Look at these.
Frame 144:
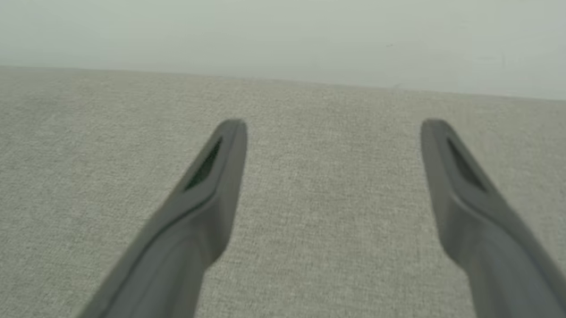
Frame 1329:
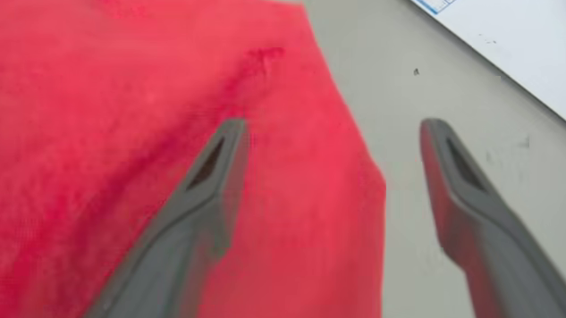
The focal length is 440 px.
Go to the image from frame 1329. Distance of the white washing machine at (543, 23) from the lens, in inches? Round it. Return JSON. {"value_in": 28}
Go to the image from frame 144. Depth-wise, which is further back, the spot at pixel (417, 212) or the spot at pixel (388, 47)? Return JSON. {"value": "spot at pixel (388, 47)"}
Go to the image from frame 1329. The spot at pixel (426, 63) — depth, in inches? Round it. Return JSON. {"value_in": 30}
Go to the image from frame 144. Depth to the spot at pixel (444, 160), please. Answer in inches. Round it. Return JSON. {"value_in": 3}
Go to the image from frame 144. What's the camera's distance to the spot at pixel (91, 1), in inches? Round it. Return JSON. {"value_in": 27}
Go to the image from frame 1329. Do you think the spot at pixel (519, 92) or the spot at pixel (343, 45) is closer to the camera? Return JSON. {"value": "spot at pixel (343, 45)"}
